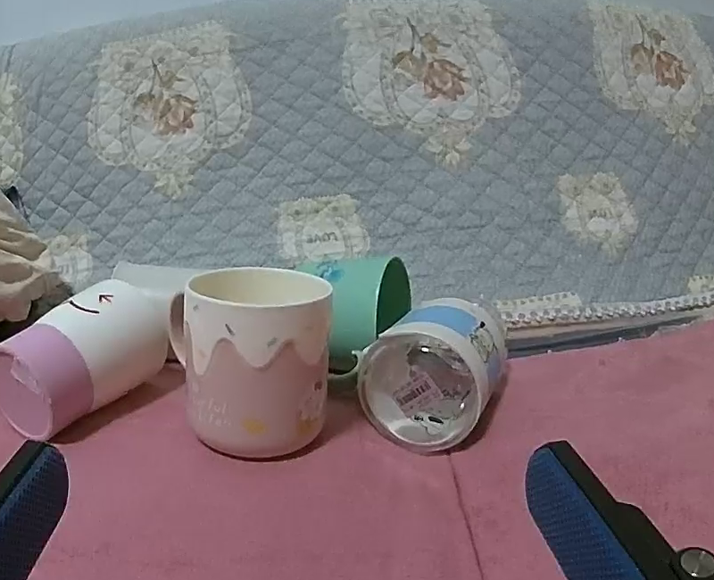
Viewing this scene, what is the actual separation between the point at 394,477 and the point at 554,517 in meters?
0.206

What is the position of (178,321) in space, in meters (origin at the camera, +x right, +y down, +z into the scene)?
(-0.117, 0.021, 0.346)

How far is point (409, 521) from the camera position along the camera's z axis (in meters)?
0.256

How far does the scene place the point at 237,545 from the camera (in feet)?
0.736

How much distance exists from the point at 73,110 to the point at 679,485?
66.7 cm

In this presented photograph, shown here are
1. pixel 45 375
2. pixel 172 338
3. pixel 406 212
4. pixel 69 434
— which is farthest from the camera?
pixel 406 212

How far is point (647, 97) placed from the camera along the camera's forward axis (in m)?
0.547

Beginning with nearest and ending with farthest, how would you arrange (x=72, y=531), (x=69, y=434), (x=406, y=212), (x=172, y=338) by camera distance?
(x=72, y=531), (x=69, y=434), (x=172, y=338), (x=406, y=212)

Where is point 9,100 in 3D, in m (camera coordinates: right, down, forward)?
(-0.427, -0.239, 0.554)

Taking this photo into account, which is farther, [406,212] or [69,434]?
[406,212]

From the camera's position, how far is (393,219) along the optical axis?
54.0cm

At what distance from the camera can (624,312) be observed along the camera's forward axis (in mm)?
489

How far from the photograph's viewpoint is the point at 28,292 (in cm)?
42.8

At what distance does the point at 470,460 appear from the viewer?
1.022 feet

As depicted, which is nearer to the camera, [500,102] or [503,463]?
[503,463]

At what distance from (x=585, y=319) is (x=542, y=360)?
0.088m

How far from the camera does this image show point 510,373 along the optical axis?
0.409m

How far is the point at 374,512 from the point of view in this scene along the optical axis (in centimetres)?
26.1

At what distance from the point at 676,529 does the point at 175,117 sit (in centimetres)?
57.6

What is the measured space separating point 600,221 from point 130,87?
0.534 m

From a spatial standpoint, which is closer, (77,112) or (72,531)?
(72,531)

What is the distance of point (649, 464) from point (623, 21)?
530 millimetres

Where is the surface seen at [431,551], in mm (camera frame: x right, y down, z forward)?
(37, 121, 235)
